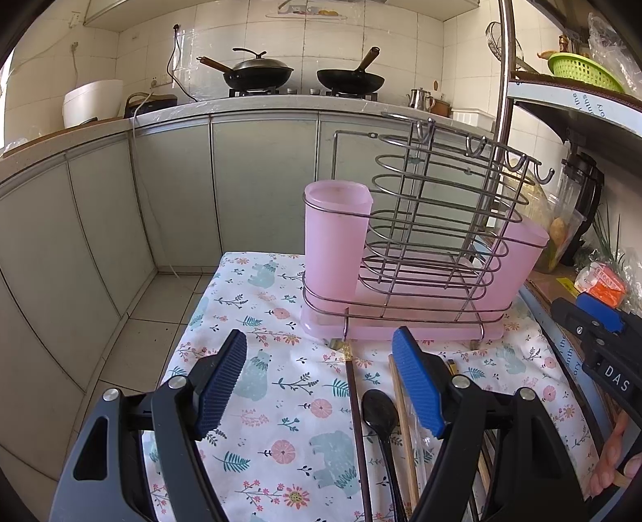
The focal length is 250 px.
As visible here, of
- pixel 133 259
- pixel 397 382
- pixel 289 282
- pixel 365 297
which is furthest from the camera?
pixel 133 259

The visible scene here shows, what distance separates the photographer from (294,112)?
756mm

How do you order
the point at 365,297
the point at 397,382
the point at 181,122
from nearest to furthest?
the point at 397,382
the point at 365,297
the point at 181,122

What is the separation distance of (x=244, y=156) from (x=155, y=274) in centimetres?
72.9

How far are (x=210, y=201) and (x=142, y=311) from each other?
0.55 m

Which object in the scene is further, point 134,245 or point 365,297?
point 134,245

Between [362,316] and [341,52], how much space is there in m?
1.44

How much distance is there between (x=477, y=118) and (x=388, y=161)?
45.6cm

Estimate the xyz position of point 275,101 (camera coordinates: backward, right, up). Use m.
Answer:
(-0.720, -0.151, 0.542)

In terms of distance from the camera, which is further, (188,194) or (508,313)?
(188,194)

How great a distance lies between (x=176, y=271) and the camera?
107.0cm

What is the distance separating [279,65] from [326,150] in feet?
1.65

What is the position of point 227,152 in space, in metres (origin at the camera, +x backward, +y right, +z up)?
(-0.808, -0.335, 0.393)

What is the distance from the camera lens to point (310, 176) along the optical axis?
2.923 ft

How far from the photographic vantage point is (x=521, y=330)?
10.80 inches

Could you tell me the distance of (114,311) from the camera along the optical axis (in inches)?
27.62

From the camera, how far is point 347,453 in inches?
6.57

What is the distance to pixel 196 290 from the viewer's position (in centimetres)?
100.9

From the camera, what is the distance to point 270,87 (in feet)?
3.04

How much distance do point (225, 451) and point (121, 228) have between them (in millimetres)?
961

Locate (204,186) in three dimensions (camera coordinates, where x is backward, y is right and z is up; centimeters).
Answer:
(-86.4, -44.7, 28.9)

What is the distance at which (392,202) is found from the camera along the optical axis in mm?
969

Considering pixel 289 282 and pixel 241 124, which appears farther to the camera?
pixel 241 124
